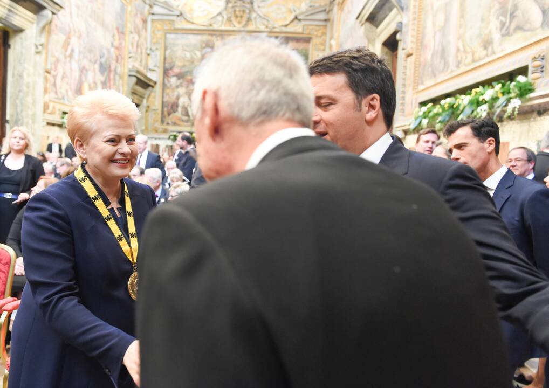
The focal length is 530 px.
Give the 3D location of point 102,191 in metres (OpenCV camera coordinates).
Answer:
(-0.74, -0.01, 2.28)

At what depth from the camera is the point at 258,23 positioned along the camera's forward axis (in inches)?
973

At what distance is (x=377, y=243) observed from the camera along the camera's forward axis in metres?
0.81

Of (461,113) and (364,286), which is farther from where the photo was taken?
(461,113)

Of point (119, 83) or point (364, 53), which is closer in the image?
point (364, 53)

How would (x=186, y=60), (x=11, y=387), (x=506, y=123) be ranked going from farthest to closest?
(x=186, y=60), (x=506, y=123), (x=11, y=387)

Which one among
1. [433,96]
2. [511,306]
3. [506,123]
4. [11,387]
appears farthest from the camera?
[433,96]

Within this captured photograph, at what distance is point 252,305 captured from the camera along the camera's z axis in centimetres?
72

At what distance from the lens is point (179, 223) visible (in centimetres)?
76

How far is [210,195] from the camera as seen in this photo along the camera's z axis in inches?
31.4

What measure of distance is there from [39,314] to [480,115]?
5984mm

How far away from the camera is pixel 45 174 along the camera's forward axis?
26.5ft

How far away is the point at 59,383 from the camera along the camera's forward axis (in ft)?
6.73

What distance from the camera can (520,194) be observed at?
3.36m

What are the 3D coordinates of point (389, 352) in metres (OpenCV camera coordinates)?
(0.17, 0.24, 0.81)

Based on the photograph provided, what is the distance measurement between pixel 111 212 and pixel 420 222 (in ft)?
5.56

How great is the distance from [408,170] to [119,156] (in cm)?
121

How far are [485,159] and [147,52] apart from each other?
21931mm

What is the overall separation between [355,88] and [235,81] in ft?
3.86

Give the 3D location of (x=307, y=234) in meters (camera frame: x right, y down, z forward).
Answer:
(0.05, 0.06, 0.78)

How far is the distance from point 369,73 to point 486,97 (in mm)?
5103

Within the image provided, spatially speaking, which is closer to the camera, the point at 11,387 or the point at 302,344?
the point at 302,344

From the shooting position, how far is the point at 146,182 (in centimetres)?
700
